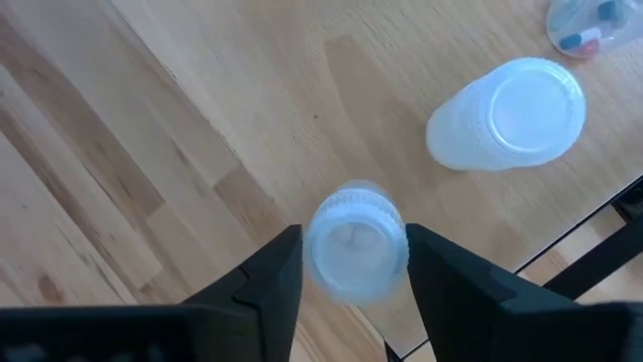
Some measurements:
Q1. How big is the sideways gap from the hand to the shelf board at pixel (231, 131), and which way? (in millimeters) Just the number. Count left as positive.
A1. 58

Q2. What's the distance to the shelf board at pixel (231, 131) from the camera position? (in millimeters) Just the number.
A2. 159

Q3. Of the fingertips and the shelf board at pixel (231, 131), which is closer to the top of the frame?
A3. the shelf board at pixel (231, 131)

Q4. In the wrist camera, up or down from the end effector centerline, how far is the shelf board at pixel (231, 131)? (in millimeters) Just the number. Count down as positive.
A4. -23

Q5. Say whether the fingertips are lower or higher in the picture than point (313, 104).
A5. lower

